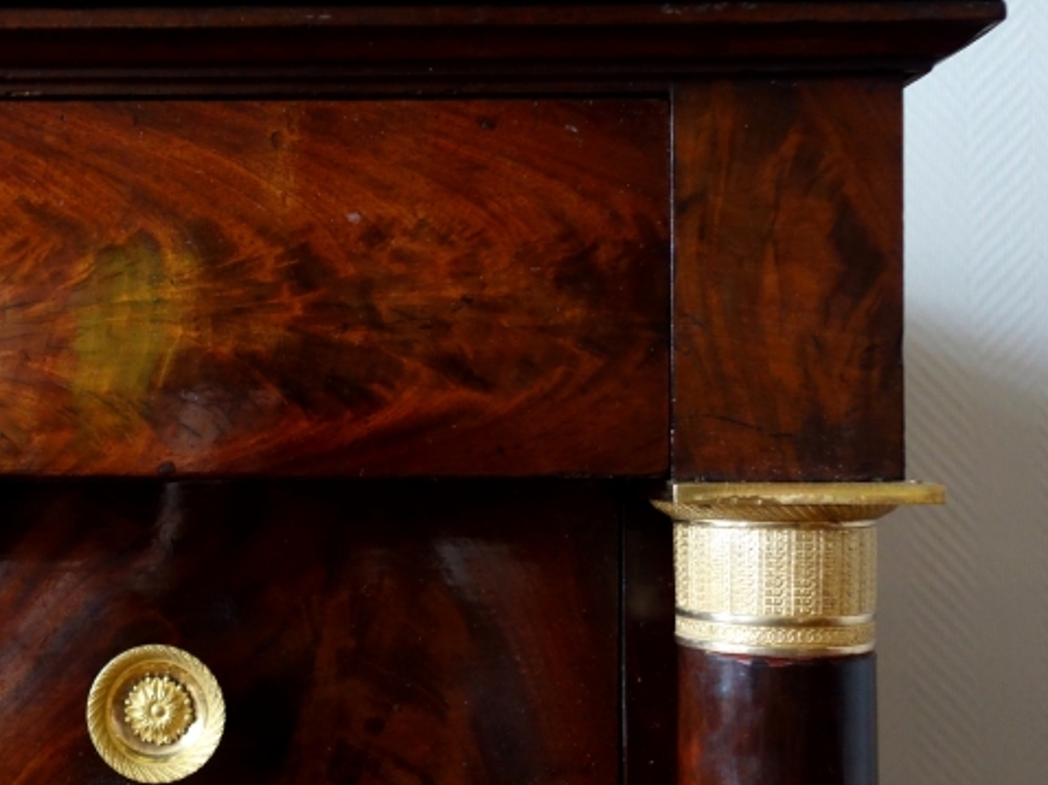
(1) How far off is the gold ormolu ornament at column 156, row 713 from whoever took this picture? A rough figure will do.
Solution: About 67 centimeters.
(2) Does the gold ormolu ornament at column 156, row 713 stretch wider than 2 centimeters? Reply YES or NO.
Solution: YES.
